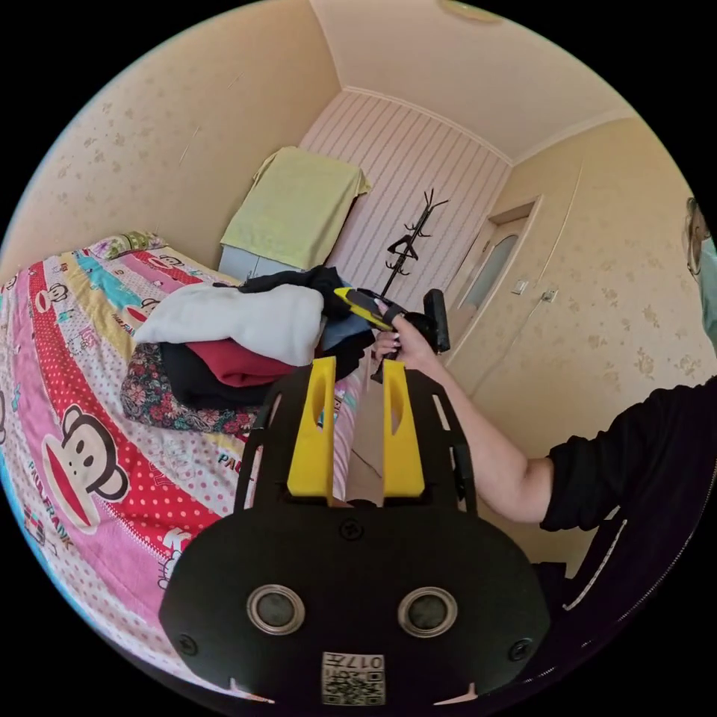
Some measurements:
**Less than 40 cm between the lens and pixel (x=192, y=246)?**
No

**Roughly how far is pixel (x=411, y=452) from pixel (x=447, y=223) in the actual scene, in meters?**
Best guess: 2.328 m.

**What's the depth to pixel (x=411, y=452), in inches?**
Close to 2.9 in.

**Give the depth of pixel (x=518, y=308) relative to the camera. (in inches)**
About 42.2 in from the camera.

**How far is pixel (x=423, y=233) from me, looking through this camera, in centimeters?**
Close to 177.2 cm.

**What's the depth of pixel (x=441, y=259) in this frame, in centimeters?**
Around 189.2 cm.

